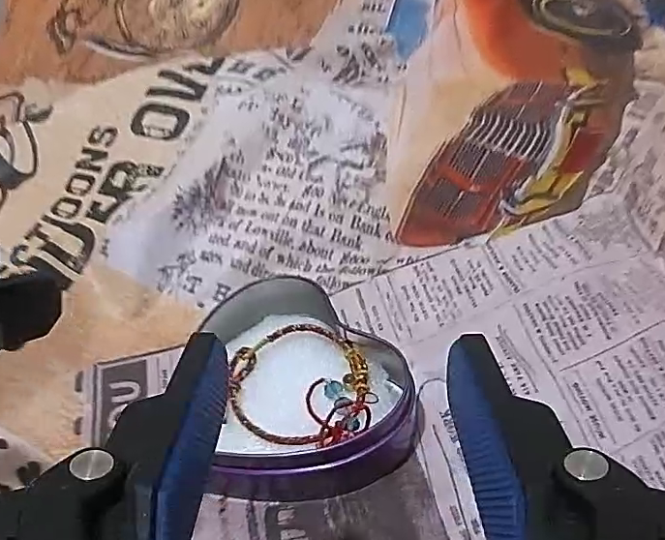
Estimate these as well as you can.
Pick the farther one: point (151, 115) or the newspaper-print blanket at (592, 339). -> My answer is point (151, 115).
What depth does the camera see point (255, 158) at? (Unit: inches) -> About 13.8 inches from the camera.
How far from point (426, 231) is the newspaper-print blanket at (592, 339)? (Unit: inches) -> Somewhere around 4.5 inches.
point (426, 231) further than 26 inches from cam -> no
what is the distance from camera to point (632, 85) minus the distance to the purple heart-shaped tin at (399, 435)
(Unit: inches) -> By about 8.8 inches.
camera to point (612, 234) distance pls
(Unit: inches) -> It's roughly 12.1 inches from the lens.
